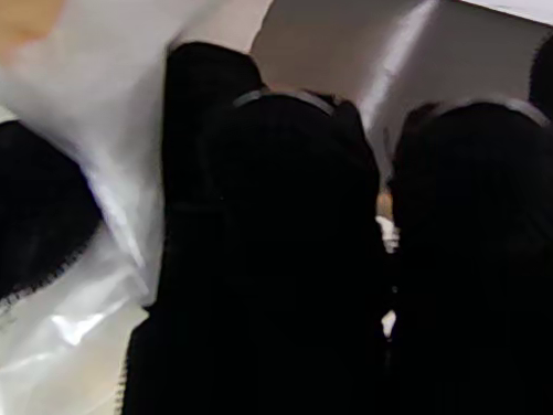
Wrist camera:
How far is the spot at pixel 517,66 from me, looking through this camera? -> 16.9 in
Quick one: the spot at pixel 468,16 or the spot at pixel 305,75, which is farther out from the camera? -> the spot at pixel 305,75
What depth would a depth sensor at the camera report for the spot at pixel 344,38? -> 20.3 in
